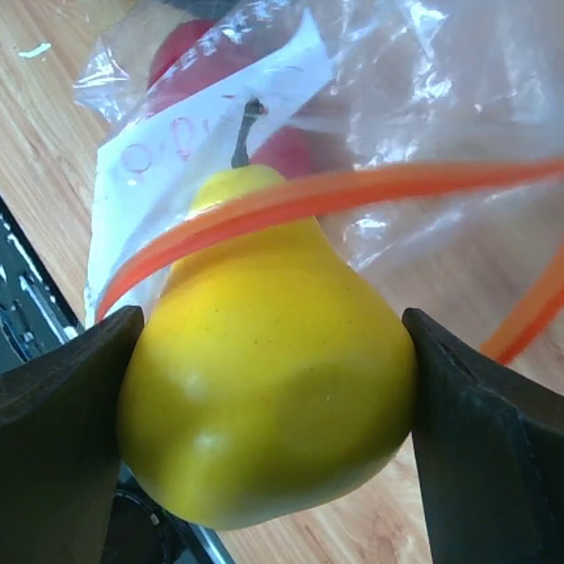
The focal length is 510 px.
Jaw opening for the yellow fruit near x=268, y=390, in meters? 0.067 meters
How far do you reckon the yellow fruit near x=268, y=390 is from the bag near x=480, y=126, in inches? 6.8 inches
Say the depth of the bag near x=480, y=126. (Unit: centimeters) 22.4 centimeters
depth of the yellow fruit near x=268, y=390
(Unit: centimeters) 9.9 centimeters
